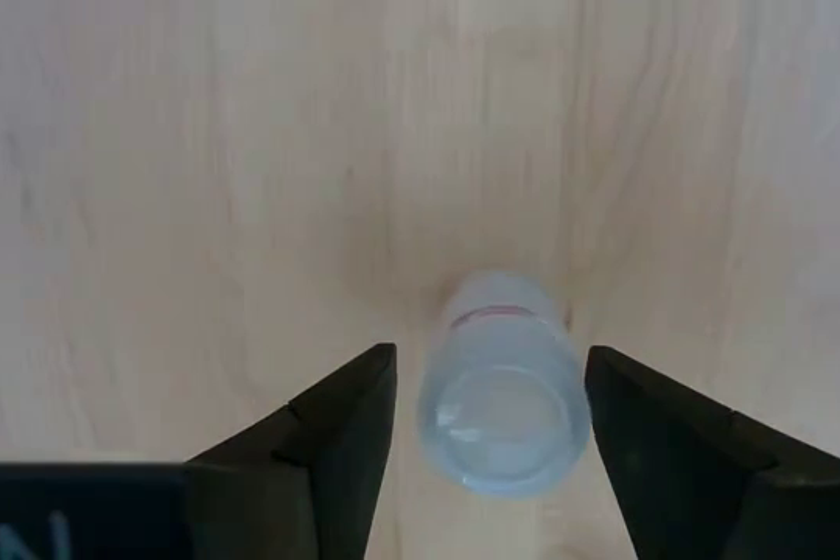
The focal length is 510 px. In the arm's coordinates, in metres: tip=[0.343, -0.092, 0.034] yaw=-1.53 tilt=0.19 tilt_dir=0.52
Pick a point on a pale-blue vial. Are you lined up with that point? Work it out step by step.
Pale-blue vial: at (501, 400)
Where the gripper would land: (494, 372)
Gap right in the image ≈ 0.002 m
Gap up in the image ≈ -0.001 m
Image right, in the arm's axes = (cos(yaw), sin(yaw)) = (cos(-1.53), sin(-1.53)) = (0.041, -0.999)
Image up, in the arm's axes = (-sin(yaw), cos(yaw)) = (0.999, 0.041)
Move = gap right * image right + gap up * image up = 0.002 * (0.041, -0.999) + (-0.001) * (0.999, 0.041) = (-0.001, -0.002) m
Goal = tip + move = (0.343, -0.092) + (-0.001, -0.002) = (0.342, -0.094) m
Distance to move = sqrt((-0.001)^2 + (-0.002)^2) = 0.002 m
Lined up (within 0.02 m)? 0.002 < 0.02, so yes
